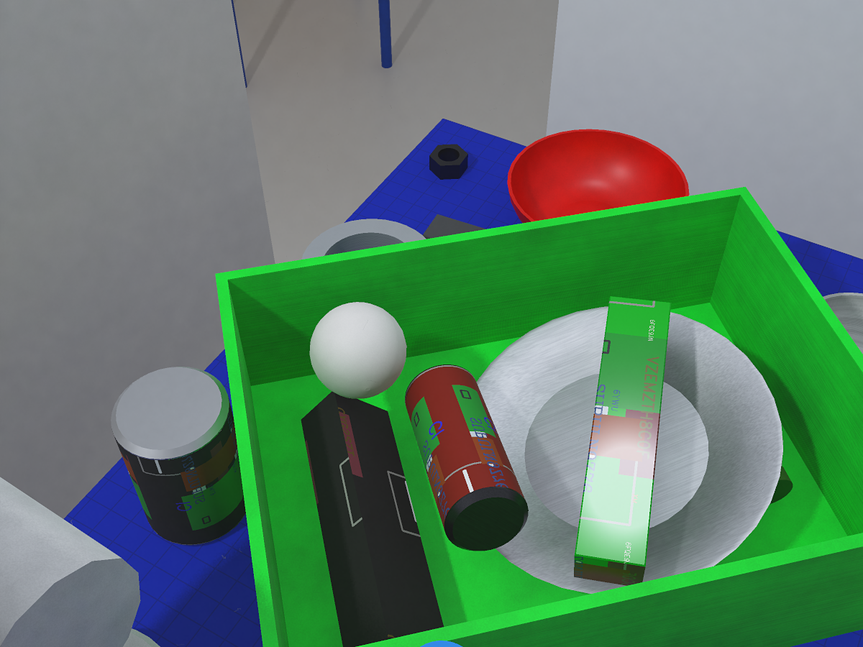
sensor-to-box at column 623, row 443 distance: 63.8 cm.
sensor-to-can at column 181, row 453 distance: 61.4 cm.
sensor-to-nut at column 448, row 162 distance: 94.9 cm.
